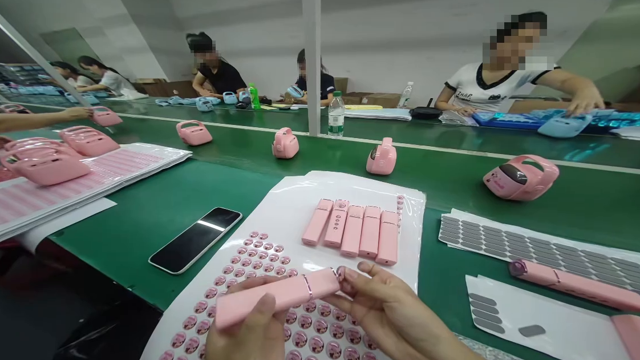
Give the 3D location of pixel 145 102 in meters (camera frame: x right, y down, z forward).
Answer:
(-1.781, -1.049, 1.784)

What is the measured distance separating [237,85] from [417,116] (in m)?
1.552

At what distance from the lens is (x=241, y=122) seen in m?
1.627

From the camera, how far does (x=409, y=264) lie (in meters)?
0.288

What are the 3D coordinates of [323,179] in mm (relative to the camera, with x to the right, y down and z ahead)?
(8, -3, 472)

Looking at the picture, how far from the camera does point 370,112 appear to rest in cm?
114.0

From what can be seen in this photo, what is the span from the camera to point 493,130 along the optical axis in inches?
35.88

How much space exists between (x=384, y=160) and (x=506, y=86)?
124.2cm

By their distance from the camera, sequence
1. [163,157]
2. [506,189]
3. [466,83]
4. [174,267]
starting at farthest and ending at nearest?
[466,83] > [163,157] > [506,189] > [174,267]

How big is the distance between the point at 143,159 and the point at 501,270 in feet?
3.252

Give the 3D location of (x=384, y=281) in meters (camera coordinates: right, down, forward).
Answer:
(0.072, 0.153, 0.197)

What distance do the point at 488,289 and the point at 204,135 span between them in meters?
0.979

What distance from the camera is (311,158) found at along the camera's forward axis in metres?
0.699

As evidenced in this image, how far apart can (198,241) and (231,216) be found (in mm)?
81

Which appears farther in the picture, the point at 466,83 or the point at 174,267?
the point at 466,83

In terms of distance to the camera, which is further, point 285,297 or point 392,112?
point 392,112

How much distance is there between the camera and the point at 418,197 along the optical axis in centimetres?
42.1

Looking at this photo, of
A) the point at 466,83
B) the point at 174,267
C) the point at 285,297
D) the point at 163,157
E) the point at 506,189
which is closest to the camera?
the point at 285,297

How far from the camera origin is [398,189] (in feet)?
1.460

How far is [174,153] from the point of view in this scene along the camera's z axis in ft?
2.032

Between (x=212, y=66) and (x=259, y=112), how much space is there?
2.274 ft

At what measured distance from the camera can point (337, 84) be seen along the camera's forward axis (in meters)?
2.857

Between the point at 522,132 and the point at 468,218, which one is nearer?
the point at 468,218
